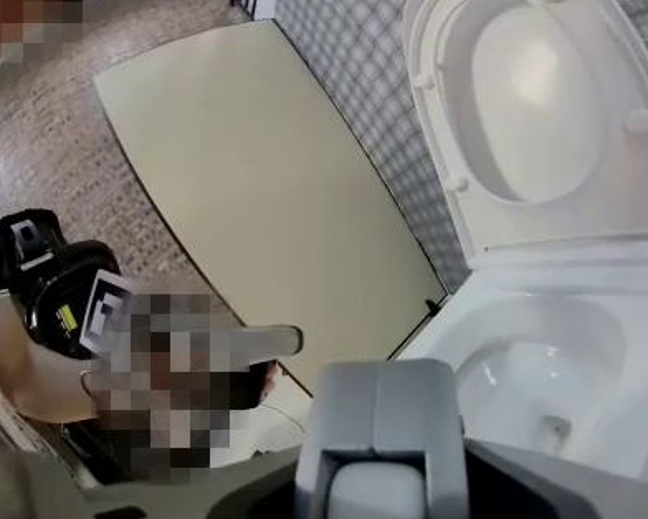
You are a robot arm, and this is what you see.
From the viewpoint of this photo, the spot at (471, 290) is 40.9 centimeters away.
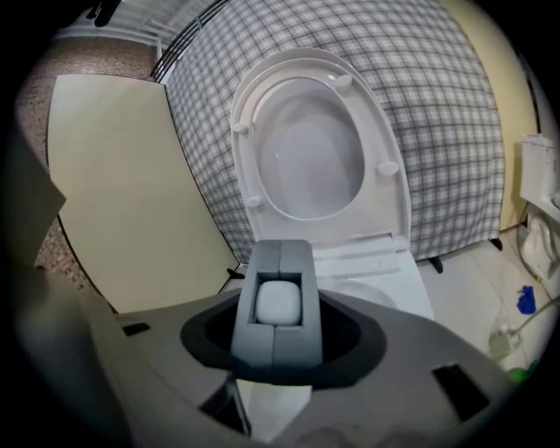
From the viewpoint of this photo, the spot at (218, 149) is 65.0 centimeters away.
